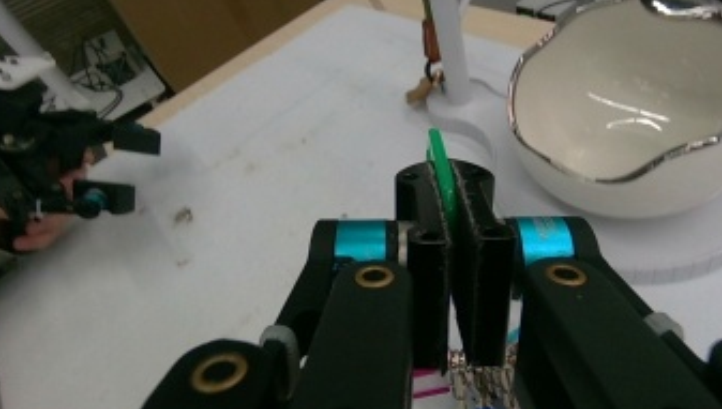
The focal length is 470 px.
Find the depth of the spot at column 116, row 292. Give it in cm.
~38.4 cm

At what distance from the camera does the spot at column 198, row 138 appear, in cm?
~50.4 cm

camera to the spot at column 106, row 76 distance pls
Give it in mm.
~2011 mm

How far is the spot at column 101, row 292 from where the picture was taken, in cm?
~38.9 cm

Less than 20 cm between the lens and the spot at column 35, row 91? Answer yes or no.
No

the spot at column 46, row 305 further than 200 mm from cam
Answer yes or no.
Yes

